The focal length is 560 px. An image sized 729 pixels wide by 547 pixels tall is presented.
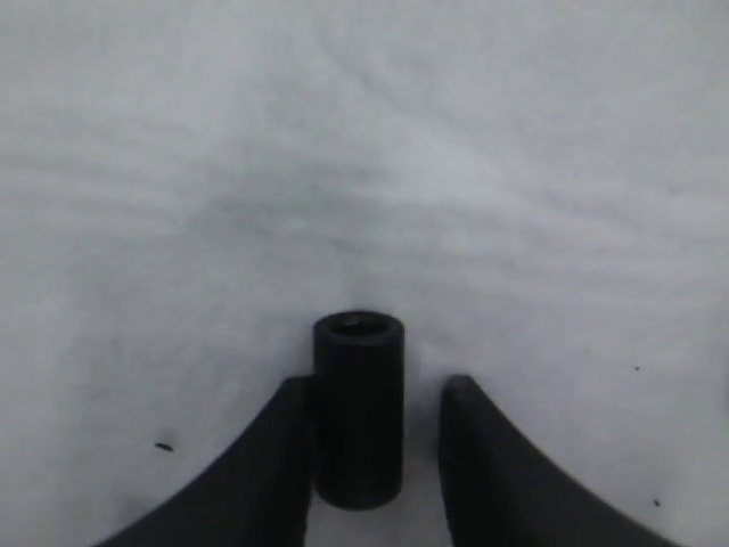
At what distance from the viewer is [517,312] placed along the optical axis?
0.118m

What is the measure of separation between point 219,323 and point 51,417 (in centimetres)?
4.4

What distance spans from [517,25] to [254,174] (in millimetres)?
57

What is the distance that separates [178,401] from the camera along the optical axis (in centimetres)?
12.3

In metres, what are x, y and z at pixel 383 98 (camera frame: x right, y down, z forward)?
(0.002, -0.029, 0.107)

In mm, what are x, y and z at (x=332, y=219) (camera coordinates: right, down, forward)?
(-8, -6, 113)

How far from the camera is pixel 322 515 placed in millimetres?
131

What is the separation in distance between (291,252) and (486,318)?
0.143 ft

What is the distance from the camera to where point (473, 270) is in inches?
4.56

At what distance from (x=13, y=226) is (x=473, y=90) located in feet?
0.311

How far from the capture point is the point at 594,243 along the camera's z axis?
11.5cm

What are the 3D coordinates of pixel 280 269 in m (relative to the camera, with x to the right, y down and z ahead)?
(-0.019, 0.004, 0.116)

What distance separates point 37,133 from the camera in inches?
4.26

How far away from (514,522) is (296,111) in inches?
3.07

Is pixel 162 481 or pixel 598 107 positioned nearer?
pixel 598 107

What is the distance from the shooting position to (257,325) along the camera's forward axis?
0.119 meters

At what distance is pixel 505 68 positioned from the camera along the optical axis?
0.106 m

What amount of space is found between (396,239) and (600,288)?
0.144 ft

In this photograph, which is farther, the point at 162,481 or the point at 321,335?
the point at 162,481

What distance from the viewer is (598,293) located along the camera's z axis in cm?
11.7
